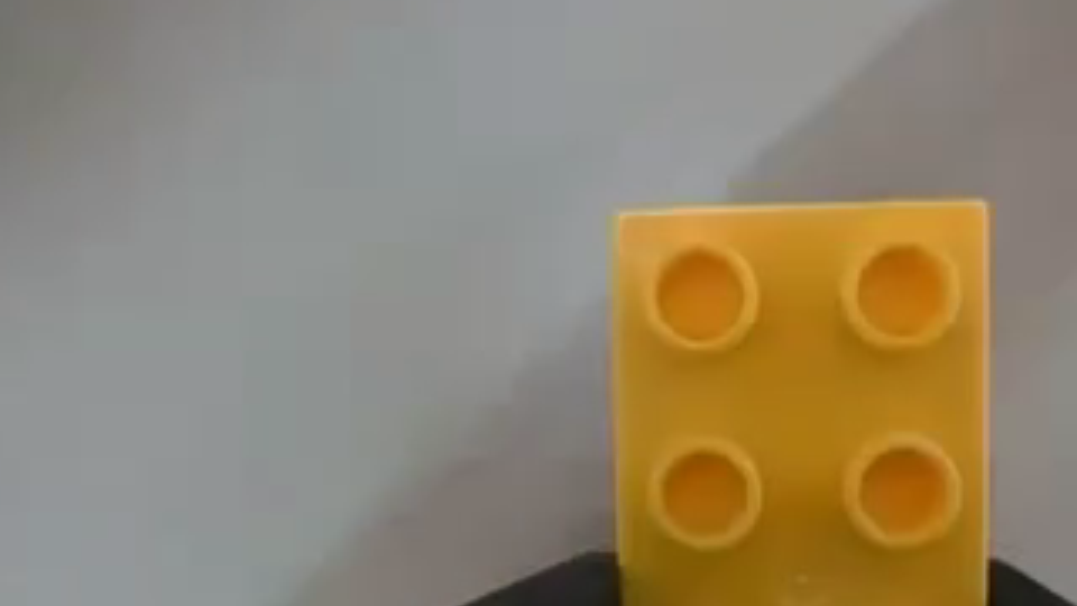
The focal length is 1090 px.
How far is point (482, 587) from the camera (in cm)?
15.0
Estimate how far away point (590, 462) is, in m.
0.150
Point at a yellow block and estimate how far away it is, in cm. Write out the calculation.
Pixel: (795, 311)
Edge pixels: (624, 565), (984, 565)
Apparent size = 984 - 624 = 360 px
Actual size ≈ 3.2 cm
Depth = focal length × actual size / apparent size = 1090 × 3.2 / 360 = 9.7 cm
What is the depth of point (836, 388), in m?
0.096
